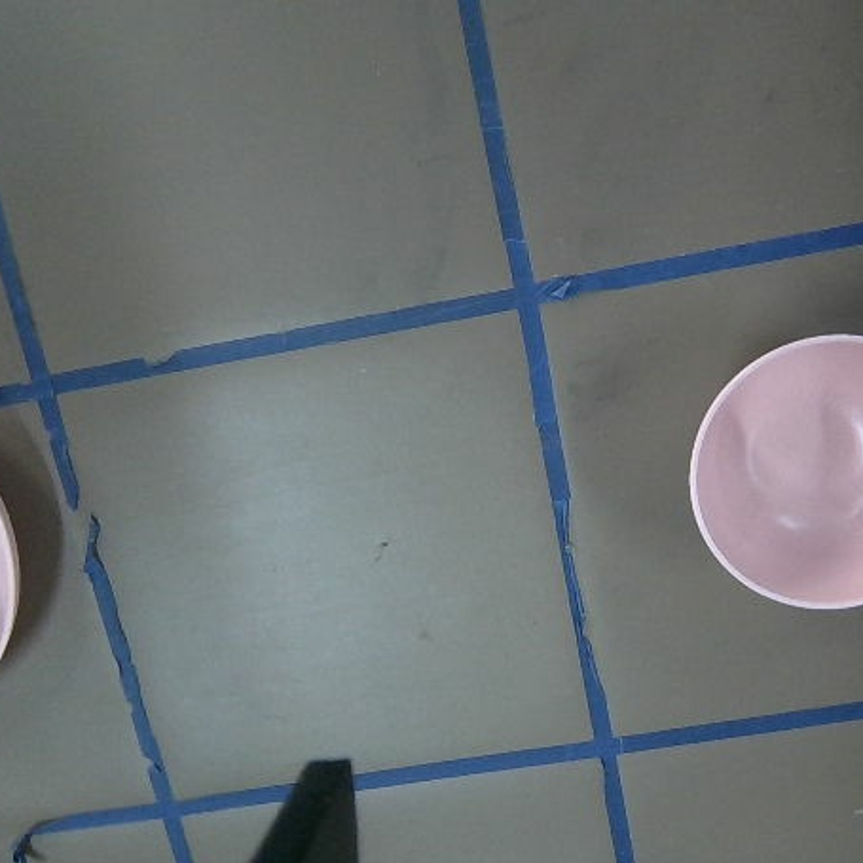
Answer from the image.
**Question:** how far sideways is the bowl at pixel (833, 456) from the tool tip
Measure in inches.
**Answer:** 5 right

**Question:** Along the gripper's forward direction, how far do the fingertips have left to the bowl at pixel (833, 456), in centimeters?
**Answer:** 26

